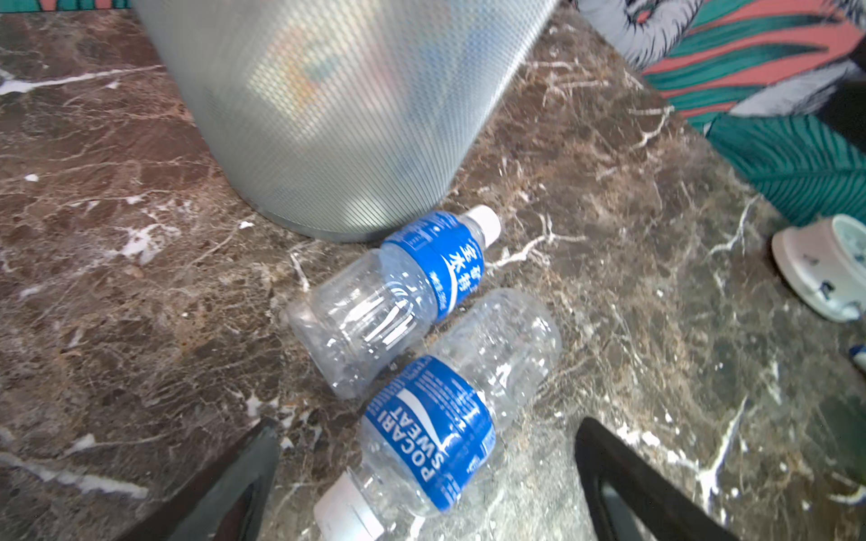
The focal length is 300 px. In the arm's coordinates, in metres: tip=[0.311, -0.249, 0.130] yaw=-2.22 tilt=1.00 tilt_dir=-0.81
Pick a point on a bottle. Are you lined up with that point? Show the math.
Bottle: pixel (434, 419)
Going straight down, the gripper lands at: (391, 439)
Gap right in the image ≈ 0.020 m
Gap up in the image ≈ 0.008 m
Image right, in the arm's axes = (cos(yaw), sin(yaw)) = (cos(-2.22), sin(-2.22)) = (-0.605, -0.797)
Image up, in the arm's axes = (-sin(yaw), cos(yaw)) = (0.797, -0.605)
Move = gap right × image right + gap up × image up = 0.020 × (-0.605, -0.797) + 0.008 × (0.797, -0.605) = (-0.006, -0.021) m
Target = tip + move = (0.311, -0.249) + (-0.006, -0.021) = (0.305, -0.270) m
Length of the move = √((-0.006)² + (-0.021)²) = 0.022 m
Lined up (within 0.02 m)? 0.022 ≥ 0.02, so no
